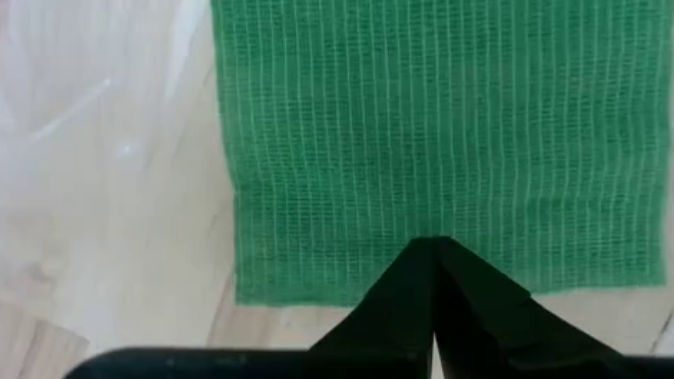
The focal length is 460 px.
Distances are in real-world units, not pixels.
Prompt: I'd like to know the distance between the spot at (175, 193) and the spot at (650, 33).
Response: 11.8 centimeters

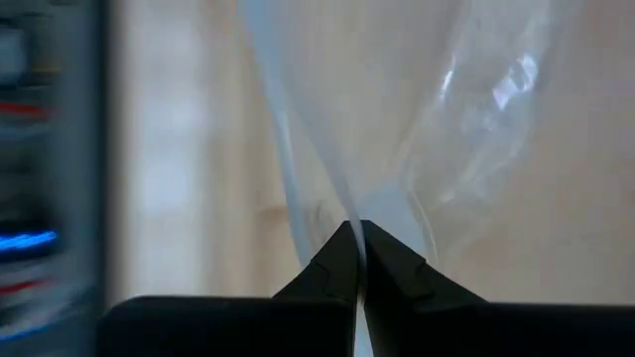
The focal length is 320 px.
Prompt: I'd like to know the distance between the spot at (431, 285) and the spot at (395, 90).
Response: 14.5 centimeters

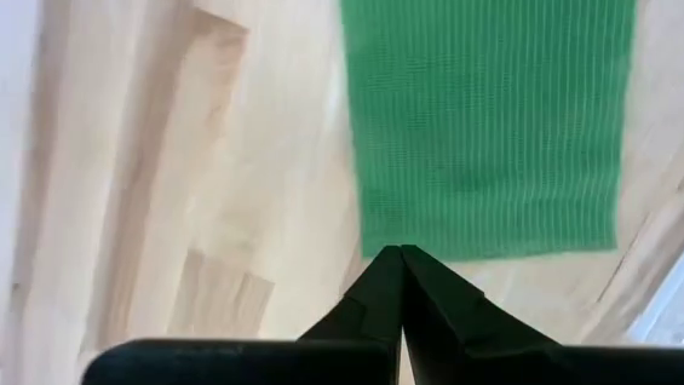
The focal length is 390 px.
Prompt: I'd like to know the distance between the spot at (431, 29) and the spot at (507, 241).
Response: 9.0 centimeters

